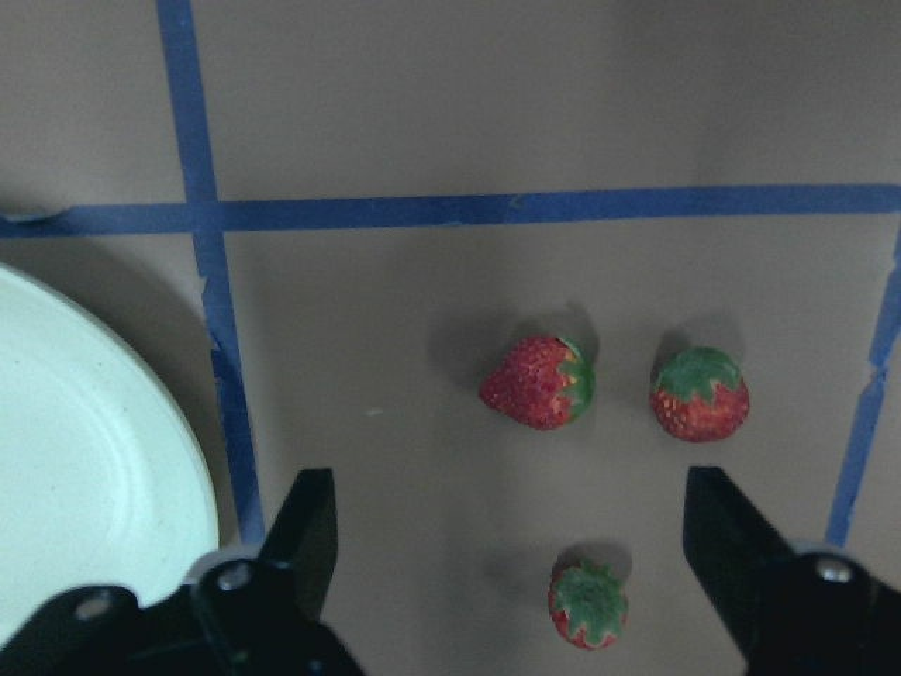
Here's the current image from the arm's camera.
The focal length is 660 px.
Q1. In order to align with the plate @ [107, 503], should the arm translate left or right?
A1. Pretty sure it's left.

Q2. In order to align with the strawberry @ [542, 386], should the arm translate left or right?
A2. Pretty sure it's right.

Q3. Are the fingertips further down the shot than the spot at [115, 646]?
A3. No.

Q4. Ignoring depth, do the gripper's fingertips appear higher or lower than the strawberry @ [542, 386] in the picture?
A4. In the picture, the gripper's fingertips appear lower than the strawberry @ [542, 386].

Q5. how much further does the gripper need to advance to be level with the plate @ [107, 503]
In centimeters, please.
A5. Roughly 6.8 centimeters.

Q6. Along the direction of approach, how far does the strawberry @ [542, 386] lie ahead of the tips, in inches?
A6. 2.1 inches ahead.

